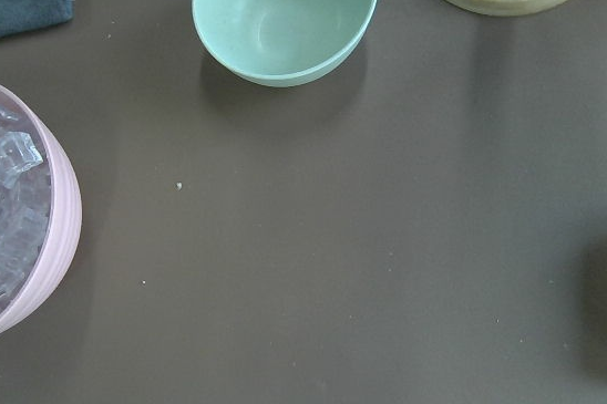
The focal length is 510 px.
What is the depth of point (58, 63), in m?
0.466
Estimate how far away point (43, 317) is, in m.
0.421
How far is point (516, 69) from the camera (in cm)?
38.0
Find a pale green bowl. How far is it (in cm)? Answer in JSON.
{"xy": [283, 10], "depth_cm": 41.5}
